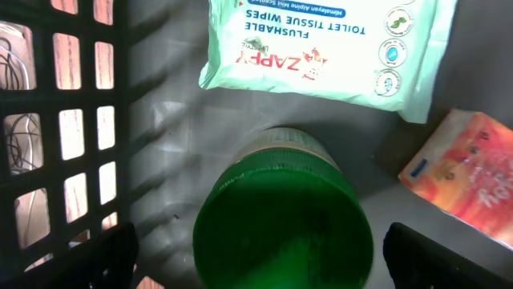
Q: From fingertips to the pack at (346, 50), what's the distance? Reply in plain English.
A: Around 10.1 cm, I'd say.
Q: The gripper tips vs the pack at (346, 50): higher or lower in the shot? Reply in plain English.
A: The gripper tips are lower in the shot.
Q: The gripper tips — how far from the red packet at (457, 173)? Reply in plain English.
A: 11.5 cm away.
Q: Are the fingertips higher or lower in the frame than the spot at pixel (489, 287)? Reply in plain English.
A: In the frame, the fingertips appear higher than the spot at pixel (489, 287).
